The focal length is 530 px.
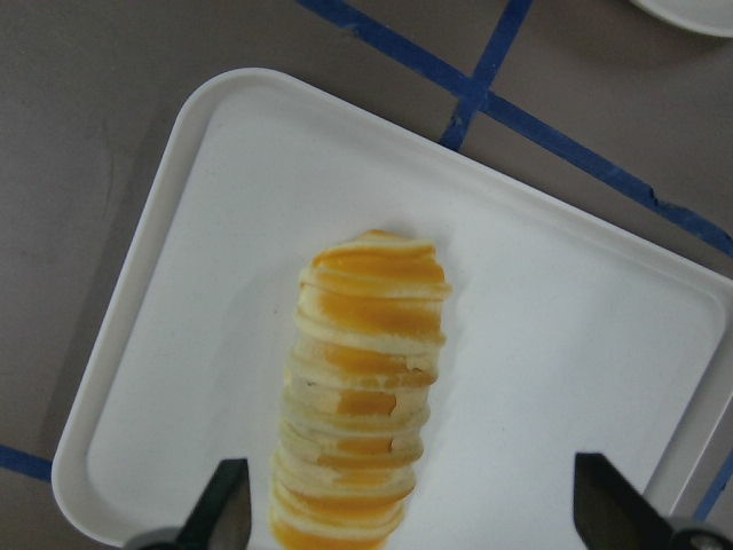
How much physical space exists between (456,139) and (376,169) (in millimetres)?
40

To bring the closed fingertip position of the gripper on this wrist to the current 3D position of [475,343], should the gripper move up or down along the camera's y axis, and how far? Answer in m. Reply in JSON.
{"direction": "up", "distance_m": 0.024}

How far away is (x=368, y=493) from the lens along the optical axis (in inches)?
8.62

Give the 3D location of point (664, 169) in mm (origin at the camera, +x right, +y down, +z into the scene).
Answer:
(146, -52, 263)

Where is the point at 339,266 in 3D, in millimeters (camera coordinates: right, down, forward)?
(-12, -3, 212)

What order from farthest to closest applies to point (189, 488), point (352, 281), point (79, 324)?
point (189, 488) → point (79, 324) → point (352, 281)

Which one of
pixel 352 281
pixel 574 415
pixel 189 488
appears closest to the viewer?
pixel 352 281

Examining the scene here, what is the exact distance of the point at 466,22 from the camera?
0.23m

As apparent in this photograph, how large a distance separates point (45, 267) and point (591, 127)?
25.3 cm

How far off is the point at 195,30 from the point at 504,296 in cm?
18.1

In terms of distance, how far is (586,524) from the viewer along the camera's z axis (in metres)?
0.14

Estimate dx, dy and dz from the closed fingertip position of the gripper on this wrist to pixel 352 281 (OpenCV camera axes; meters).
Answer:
(-0.018, -0.055, 0.049)

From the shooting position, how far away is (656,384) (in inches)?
11.20

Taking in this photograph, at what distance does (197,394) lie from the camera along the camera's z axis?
0.24m

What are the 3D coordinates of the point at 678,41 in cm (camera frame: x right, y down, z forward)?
(14.7, -11.1, 25.1)

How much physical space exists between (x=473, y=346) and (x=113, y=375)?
167 mm

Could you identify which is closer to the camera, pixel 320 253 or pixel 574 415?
pixel 320 253

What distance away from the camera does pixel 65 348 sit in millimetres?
232

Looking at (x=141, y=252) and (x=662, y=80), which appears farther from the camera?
(x=662, y=80)

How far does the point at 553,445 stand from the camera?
0.921ft

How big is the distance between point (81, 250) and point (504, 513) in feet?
0.80

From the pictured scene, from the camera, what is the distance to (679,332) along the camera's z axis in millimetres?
281

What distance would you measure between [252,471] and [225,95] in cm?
17.2

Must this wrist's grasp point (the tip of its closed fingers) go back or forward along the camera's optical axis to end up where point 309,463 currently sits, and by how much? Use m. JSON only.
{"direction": "forward", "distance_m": 0.058}

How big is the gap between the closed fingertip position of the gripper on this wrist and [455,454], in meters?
0.12

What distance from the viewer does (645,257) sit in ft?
0.88

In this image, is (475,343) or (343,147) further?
(475,343)
